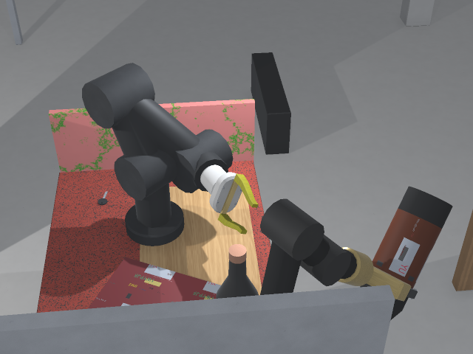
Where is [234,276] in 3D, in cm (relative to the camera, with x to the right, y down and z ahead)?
(-0.3, 17.0, 115.5)

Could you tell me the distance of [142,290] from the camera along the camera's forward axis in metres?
1.431

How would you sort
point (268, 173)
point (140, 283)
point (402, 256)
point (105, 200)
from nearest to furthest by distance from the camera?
1. point (402, 256)
2. point (140, 283)
3. point (105, 200)
4. point (268, 173)

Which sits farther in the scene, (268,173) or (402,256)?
(268,173)

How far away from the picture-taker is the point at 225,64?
3982 mm

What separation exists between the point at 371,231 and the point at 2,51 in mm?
2545

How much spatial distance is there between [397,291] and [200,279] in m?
0.586

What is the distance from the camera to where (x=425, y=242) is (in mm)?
1062

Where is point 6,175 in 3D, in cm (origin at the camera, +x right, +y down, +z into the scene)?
(-107.2, -0.9, 316.0)

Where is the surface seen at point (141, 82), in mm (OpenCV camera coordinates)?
(-201, -199, 1434)

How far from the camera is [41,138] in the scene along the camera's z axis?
3394 millimetres

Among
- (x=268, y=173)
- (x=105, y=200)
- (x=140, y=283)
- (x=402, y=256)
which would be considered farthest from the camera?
(x=268, y=173)

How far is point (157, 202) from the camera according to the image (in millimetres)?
1526

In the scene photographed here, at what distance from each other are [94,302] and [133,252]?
0.597ft

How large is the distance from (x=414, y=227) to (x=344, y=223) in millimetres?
1851

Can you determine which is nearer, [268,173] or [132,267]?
[132,267]

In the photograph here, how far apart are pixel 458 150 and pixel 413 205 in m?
2.395

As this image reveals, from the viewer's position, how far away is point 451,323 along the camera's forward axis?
2.477 m

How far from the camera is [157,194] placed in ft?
4.958

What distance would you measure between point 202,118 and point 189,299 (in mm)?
569

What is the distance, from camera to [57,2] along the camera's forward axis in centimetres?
465.9

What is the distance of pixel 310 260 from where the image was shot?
861mm

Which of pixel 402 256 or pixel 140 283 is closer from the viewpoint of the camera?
pixel 402 256
